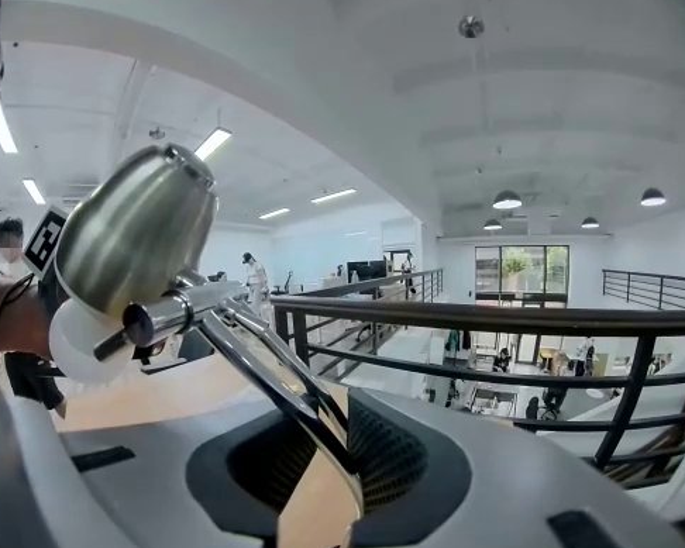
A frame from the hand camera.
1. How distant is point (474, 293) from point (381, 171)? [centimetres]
658.0 centimetres.
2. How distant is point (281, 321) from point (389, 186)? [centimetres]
234.7 centimetres.
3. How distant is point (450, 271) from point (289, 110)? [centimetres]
734.6 centimetres.
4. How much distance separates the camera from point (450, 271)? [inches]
281.9 inches.
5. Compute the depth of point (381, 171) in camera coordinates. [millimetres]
2314 millimetres.
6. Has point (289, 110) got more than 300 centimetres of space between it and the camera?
No.
